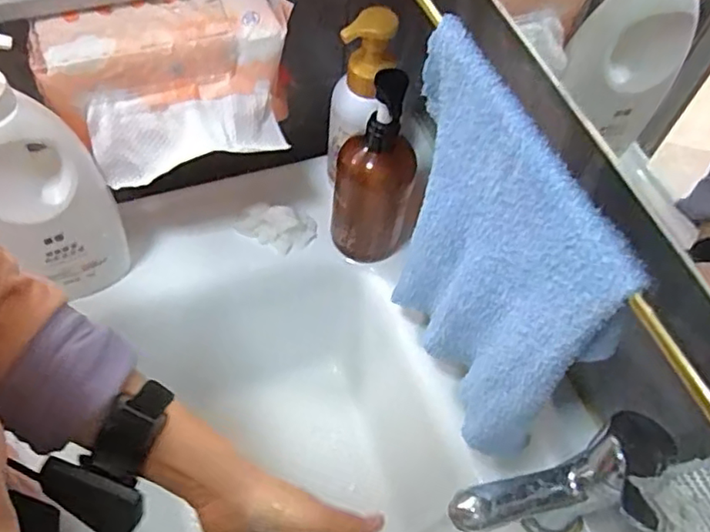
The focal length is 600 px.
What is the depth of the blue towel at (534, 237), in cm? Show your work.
Edges: (445, 17), (511, 457)
Actual size ~ 31.5 cm
Size in pixels = sqrt((511 - 445)**2 + (457 - 17)**2) = 445 px
Depth = focal length * actual size / size in pixels = 600 * 31.5 / 445 = 42.5 cm
